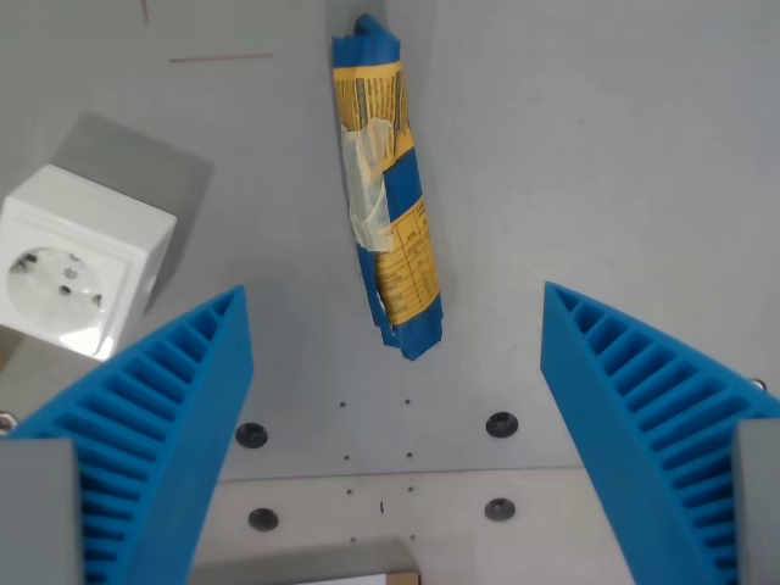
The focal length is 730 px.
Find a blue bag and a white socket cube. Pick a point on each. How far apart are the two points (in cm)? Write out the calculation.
Blue bag: pixel (388, 195), depth ≈ 32.2 cm
White socket cube: pixel (76, 256), depth ≈ 31.7 cm
Gap across the image ≈ 13.6 cm
Depth gap = 32.2 - 31.7 = 0.5 cm
Straight-line distance = √(gap across the image² + depth gap²) = √(13.6² + 0.5²) = 13.6 cm
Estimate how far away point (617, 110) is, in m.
0.337
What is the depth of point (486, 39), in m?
0.323
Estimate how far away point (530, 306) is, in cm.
38.1
